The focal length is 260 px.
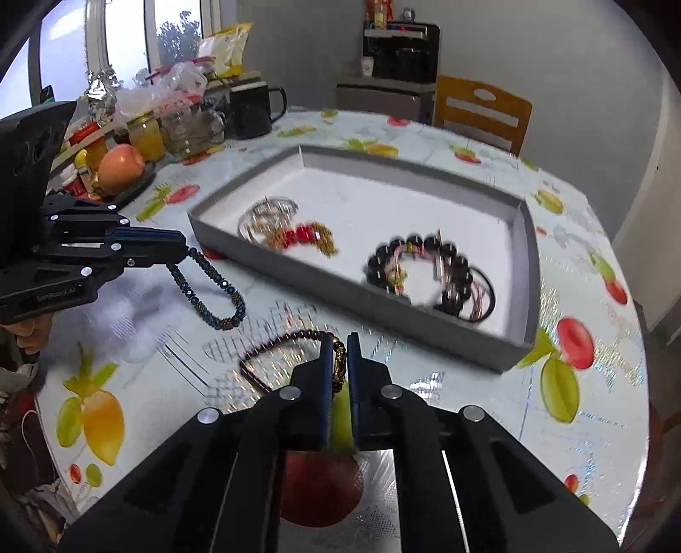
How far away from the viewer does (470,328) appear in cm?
12.8

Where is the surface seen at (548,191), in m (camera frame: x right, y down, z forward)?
(0.377, -0.156, 0.333)

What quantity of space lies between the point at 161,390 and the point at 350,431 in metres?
0.126

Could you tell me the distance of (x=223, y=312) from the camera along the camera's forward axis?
0.593 ft

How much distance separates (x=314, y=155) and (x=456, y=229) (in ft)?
0.667

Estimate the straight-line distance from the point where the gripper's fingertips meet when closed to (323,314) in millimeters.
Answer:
53

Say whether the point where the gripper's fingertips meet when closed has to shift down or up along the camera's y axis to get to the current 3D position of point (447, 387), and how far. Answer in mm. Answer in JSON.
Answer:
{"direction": "down", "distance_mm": 29}

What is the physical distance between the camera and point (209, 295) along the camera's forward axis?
0.192m

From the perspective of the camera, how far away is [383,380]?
0.292ft

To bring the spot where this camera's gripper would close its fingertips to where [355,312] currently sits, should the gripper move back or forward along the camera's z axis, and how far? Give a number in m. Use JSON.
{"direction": "forward", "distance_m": 0.047}

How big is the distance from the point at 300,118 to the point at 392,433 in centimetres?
67.2

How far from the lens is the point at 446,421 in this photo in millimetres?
69

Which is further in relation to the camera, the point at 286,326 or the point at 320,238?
the point at 320,238

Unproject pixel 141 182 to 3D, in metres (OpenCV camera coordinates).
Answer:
(-0.325, -0.161, 0.324)

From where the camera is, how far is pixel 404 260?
21.1 cm

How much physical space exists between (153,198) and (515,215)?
0.490 meters

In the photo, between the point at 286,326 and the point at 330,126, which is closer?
the point at 286,326

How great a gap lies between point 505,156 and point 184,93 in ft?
2.474

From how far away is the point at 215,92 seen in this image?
0.788 metres

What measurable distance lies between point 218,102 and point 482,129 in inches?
38.87

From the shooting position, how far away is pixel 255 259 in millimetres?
191

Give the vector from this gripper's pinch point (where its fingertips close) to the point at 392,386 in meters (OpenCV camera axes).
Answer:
(0.018, 0.000, -0.047)

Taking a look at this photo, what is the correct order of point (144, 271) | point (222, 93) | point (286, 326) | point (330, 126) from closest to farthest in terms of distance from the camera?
point (286, 326)
point (144, 271)
point (330, 126)
point (222, 93)

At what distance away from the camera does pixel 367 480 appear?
4.16 inches

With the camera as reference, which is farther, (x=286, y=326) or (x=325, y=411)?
(x=286, y=326)

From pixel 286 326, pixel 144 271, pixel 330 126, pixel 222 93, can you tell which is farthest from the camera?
pixel 222 93

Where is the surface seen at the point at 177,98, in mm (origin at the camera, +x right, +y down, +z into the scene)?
(-383, -436, 430)
